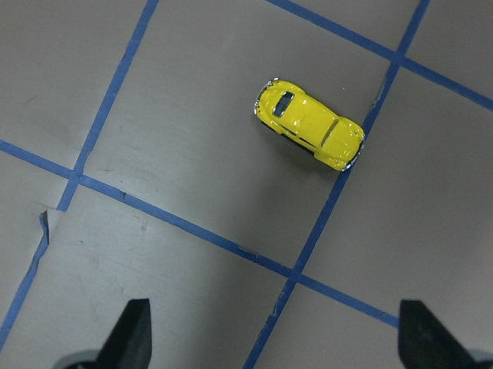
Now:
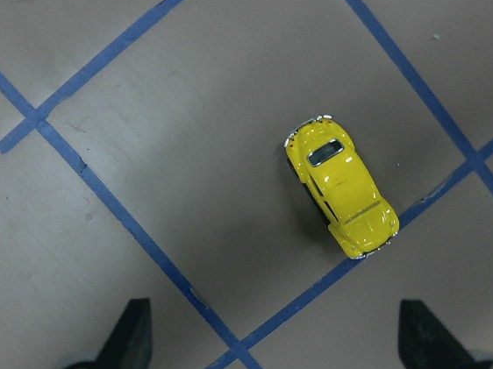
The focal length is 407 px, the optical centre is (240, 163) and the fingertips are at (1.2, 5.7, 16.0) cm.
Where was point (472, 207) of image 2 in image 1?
[412, 93]
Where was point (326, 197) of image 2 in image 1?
[299, 134]
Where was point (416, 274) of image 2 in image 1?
[395, 162]
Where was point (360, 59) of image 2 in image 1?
[279, 27]
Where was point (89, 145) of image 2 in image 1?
[120, 178]
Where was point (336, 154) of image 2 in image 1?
[291, 101]
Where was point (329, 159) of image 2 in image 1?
[288, 107]
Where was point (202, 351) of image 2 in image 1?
[269, 288]
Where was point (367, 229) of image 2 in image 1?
[340, 144]
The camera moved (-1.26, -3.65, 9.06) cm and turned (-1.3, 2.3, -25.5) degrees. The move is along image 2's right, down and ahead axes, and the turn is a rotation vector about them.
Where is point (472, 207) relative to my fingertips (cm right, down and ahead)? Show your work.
In image 1: (412, 93)
Lens distortion: small
With the camera's turn undone = (412, 93) rotated by (1.3, -2.3, 25.5) degrees = (409, 161)
Disparity in x = 409 - 472 = -63 px
Pixels from centre = 409 - 240 = 169 px
Depth = (focal length × move right - pixels from centre × move ahead) / disparity = (407 × (-1.26) - 169 × 9.06) / (-63) = (-512.82 - 1531.14) / (-63) = -2043.96 / (-63) = 32.4 cm
Right of the camera = (x - centre x) × depth / focal length = (472 - 240) × 32.4 / 407 = 18.5 cm
Down from the camera = (y - centre y) × depth / focal length = (207 - 163) × 32.4 / 407 = 3.5 cm
Offset = (right, down, depth) - fingertips = (18.5, 3.5, 32.4) - (1.2, 5.7, 16.0) = (17.3, -2.2, 16.4) cm
Between the fingers? no
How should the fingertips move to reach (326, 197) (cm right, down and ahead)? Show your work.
In image 1: (299, 134)
Lens distortion: small
With the camera's turn undone = (299, 134) rotated by (1.3, -2.3, 25.5) degrees = (292, 150)
Disparity in y = 150 - 197 = -47 px
Pixels from centre = 150 - 163 = -13 px
Depth = (focal length × move down - pixels from centre × move ahead) / disparity = (407 × (-3.65) - (-13) × 9.06) / (-47) = (-1485.55 - (-117.78)) / (-47) = -1367.77 / (-47) = 29.1 cm
Right of the camera = (x - centre x) × depth / focal length = (326 - 240) × 29.1 / 407 = 6.1 cm
Down from the camera = (y - centre y) × depth / focal length = (197 - 163) × 29.1 / 407 = 2.4 cm
Offset = (right, down, depth) - fingertips = (6.1, 2.4, 29.1) - (1.2, 5.7, 16.0) = (4.9, -3.3, 13.1) cm
Between the fingers? no
